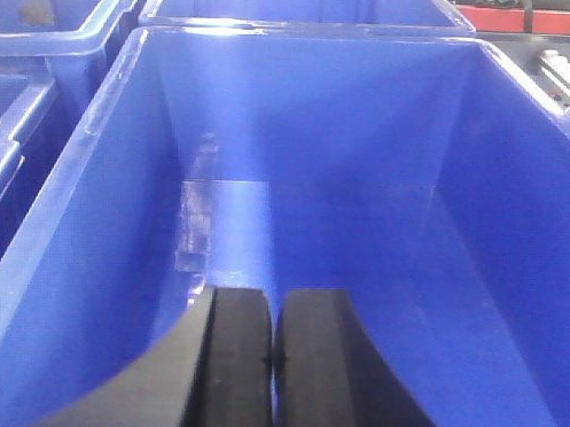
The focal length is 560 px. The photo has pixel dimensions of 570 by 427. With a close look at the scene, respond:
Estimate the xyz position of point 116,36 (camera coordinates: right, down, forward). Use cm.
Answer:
(-15.2, -16.0, 50.4)

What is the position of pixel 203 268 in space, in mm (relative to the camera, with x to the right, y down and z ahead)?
(-73, 49, 510)

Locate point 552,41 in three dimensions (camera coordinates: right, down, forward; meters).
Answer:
(0.498, -0.321, 1.084)

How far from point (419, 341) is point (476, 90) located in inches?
9.90

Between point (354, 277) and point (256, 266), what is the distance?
89 mm

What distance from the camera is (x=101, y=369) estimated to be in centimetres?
36.8

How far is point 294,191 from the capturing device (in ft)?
2.04

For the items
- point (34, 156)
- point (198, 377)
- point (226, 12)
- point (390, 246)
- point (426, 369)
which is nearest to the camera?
point (198, 377)

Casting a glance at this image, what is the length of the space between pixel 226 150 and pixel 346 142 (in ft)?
0.42

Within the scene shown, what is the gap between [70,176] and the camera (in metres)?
0.32

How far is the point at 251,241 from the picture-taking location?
54.5 cm

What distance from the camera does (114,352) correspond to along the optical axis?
0.40 metres

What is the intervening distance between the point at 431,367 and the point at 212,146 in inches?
12.28

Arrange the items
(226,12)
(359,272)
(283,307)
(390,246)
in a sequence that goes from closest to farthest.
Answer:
1. (283,307)
2. (359,272)
3. (390,246)
4. (226,12)

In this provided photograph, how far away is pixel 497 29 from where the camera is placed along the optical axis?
8.260 ft

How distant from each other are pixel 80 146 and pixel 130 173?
0.10m

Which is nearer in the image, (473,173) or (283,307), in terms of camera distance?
(283,307)

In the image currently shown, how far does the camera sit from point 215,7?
3.192ft

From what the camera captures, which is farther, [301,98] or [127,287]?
[301,98]

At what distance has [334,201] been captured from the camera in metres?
0.61

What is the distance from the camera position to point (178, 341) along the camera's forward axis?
0.317ft

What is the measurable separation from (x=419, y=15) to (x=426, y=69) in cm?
18.5

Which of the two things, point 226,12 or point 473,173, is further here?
point 226,12
